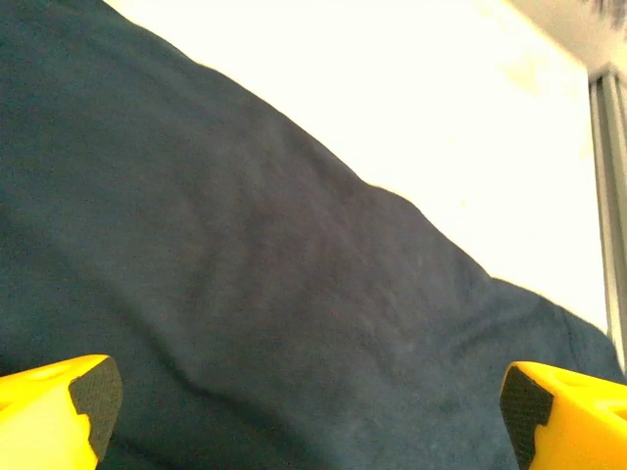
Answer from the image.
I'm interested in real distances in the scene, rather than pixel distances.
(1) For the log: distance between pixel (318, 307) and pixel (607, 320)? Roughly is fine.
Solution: 223 mm
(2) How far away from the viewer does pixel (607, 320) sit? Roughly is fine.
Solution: 261 mm
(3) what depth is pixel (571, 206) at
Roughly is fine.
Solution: 312 mm
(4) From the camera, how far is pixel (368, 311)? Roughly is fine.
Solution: 180 mm
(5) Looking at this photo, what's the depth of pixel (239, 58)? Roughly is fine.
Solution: 224 mm
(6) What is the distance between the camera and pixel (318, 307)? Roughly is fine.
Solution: 168 mm
